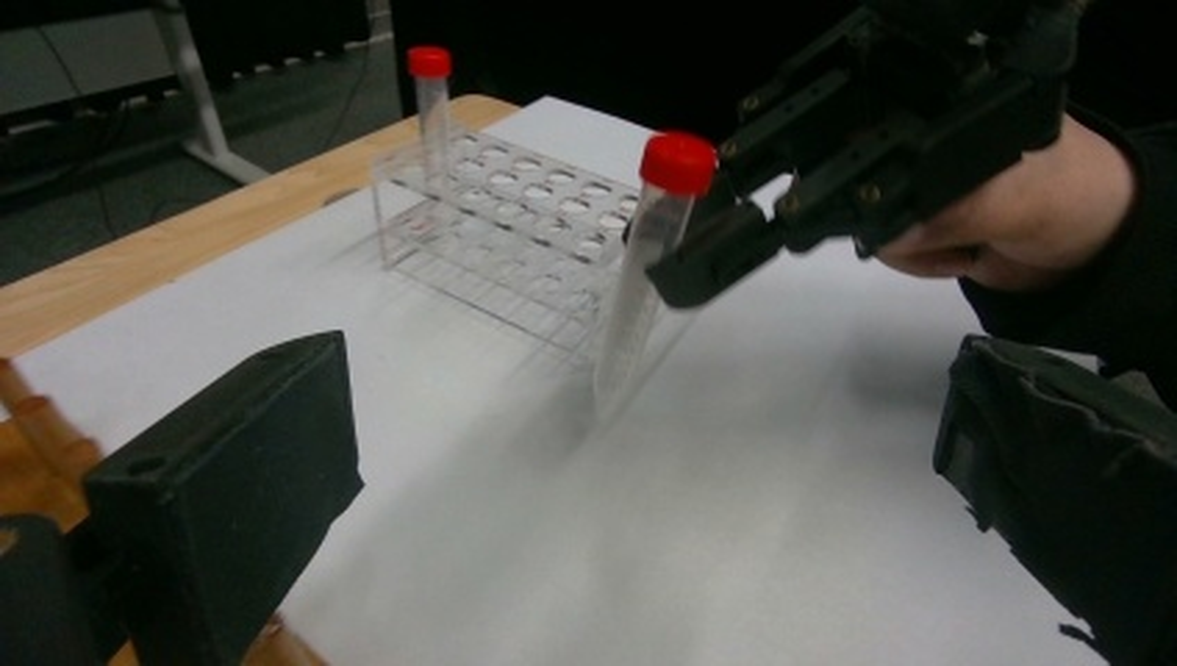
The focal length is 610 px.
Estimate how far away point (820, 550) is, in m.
0.26
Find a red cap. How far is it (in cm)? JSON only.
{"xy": [681, 154], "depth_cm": 17.1}
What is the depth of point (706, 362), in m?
0.35
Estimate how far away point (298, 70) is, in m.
2.21
